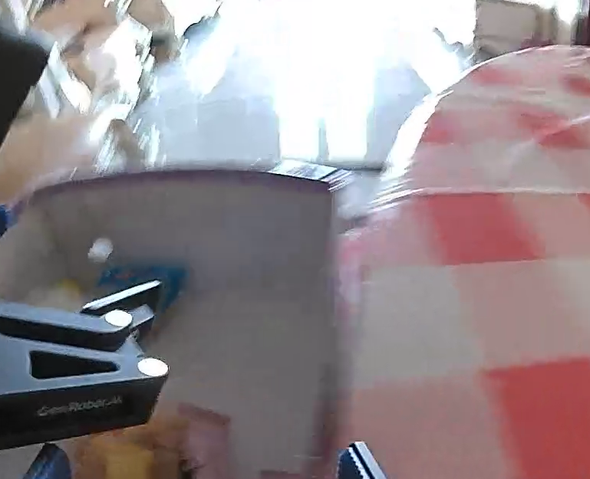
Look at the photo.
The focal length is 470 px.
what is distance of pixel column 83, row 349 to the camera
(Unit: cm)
roughly 12.4 cm
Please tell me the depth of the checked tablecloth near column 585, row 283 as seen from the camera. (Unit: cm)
roughly 19.3 cm
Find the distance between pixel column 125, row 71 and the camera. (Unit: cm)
roughly 215.2 cm
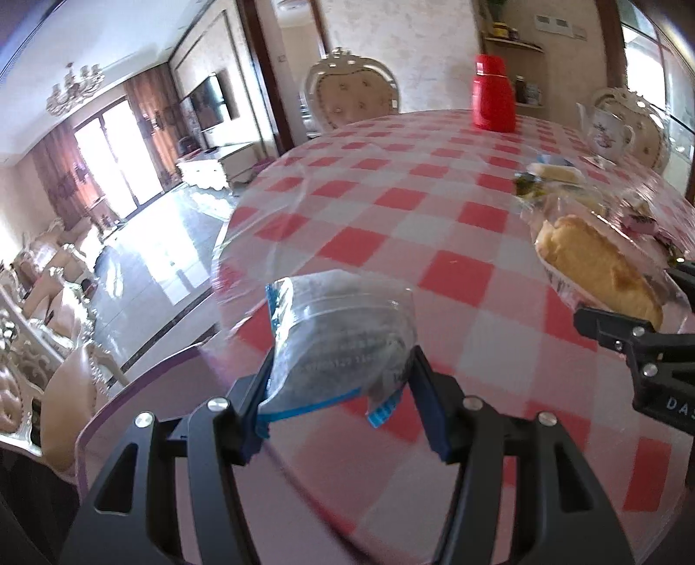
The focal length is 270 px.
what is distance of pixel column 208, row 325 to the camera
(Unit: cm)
roughly 133.7 cm
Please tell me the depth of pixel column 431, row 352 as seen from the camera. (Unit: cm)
roughly 17.0 cm
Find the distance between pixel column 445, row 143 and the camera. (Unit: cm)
roughly 50.1 cm
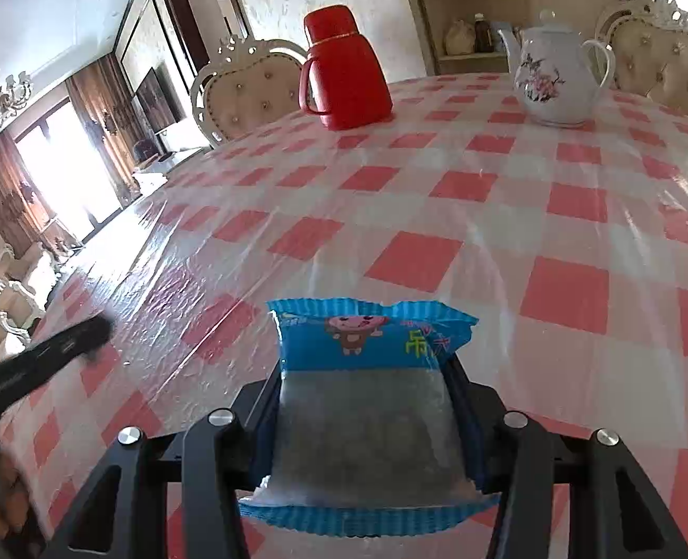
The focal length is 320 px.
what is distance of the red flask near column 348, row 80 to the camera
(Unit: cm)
roughly 47.2 cm
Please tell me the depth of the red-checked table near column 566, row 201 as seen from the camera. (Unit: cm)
roughly 22.1 cm
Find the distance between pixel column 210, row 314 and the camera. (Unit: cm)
roughly 25.1 cm
